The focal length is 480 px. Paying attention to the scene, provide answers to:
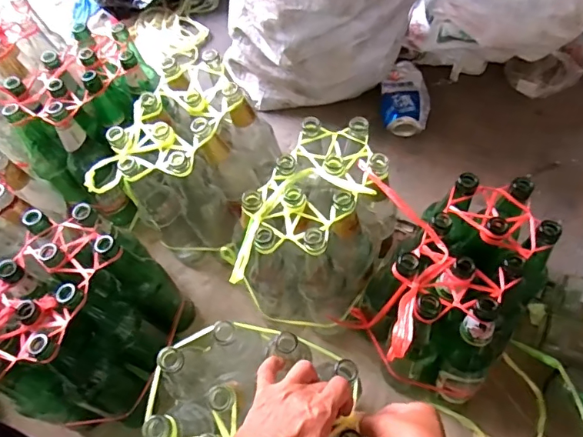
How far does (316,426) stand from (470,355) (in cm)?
26.2

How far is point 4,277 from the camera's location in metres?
0.578

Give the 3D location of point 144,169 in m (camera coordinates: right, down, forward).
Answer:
(-0.198, -0.066, 0.645)

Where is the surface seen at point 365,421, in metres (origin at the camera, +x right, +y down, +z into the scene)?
(0.077, 0.211, 0.496)

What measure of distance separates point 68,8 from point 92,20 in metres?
0.093

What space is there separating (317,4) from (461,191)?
32.9 cm

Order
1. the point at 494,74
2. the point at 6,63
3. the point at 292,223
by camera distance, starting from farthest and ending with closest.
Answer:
the point at 494,74 > the point at 6,63 > the point at 292,223

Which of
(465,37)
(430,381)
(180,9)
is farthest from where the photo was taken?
(180,9)

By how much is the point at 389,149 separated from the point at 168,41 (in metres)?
0.539

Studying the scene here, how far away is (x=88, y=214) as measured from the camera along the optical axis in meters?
0.612

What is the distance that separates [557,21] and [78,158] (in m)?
0.824

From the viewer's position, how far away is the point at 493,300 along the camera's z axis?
534mm

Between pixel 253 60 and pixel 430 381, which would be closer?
pixel 430 381

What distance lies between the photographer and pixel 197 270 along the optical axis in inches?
32.92

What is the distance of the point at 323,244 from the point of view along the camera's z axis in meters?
0.579

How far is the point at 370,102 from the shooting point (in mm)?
945

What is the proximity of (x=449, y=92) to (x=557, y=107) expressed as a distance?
0.654 ft

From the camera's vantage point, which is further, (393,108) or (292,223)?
(393,108)

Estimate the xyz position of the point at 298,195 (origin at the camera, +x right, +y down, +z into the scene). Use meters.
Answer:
(0.009, -0.030, 0.603)

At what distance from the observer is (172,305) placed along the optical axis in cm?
71.3

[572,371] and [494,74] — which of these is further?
[494,74]

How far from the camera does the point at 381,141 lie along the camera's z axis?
2.968 ft

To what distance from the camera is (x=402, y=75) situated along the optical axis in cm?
92.5
